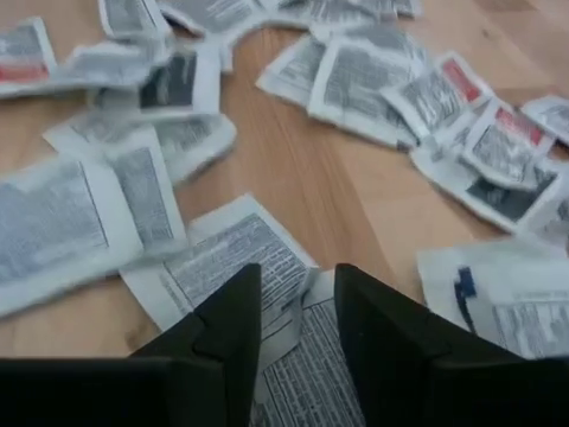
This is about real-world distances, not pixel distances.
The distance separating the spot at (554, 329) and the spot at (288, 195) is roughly 8.5 centimeters.
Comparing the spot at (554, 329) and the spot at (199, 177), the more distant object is the spot at (199, 177).
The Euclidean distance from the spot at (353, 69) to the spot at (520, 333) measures 12.0 centimeters.
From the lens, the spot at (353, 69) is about 16.9 centimeters away.
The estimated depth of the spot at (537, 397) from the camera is 3.9 centimeters.
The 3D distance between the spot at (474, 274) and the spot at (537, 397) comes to 7.9 centimeters.
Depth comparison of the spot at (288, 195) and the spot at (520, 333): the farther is the spot at (288, 195).
